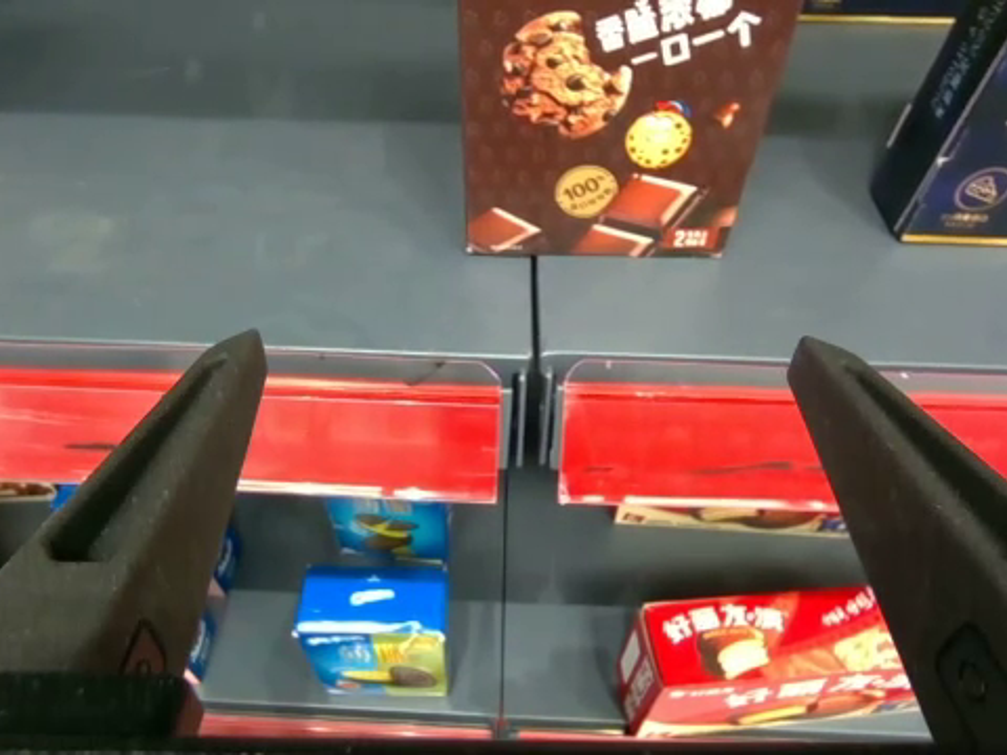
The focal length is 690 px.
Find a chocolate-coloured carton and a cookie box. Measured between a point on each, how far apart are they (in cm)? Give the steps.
Chocolate-coloured carton: pixel (619, 87), depth ≈ 20.4 cm
Cookie box: pixel (368, 632), depth ≈ 46.6 cm
Gap in the image plane ≈ 28.7 cm
Depth gap = 46.6 − 20.4 = 26.2 cm
Total distance = √(gap in the image plane² + depth gap²) = √(28.7² + 26.2²) = 38.9 cm
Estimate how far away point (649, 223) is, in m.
0.238
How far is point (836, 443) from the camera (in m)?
0.109
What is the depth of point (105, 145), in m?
0.295
